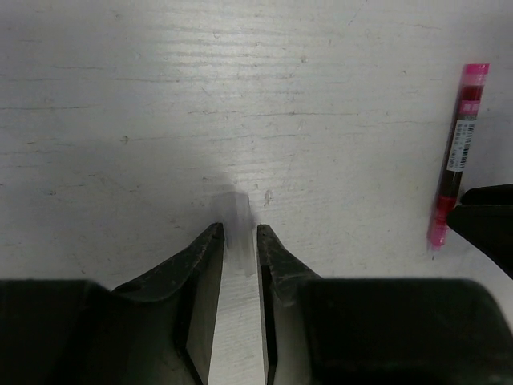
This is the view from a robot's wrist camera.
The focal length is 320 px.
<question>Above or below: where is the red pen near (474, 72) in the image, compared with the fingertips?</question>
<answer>Above.</answer>
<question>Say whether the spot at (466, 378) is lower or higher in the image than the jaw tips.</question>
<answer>Lower.</answer>
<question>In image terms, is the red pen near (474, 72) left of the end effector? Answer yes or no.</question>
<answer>No.</answer>
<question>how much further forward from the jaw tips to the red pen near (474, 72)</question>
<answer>Approximately 0.074 m.</answer>
